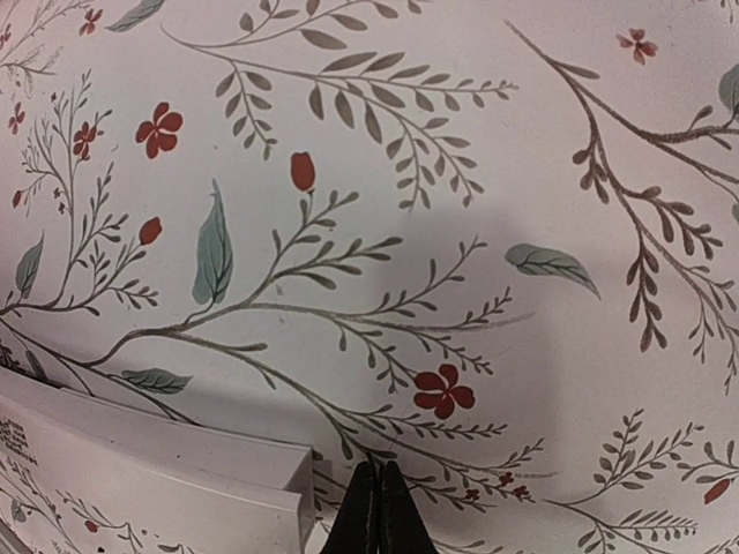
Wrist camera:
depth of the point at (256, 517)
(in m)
0.071m
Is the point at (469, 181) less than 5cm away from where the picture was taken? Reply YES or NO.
NO
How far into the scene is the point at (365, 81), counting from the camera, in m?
0.086m
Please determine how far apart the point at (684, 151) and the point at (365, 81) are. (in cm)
8.2cm
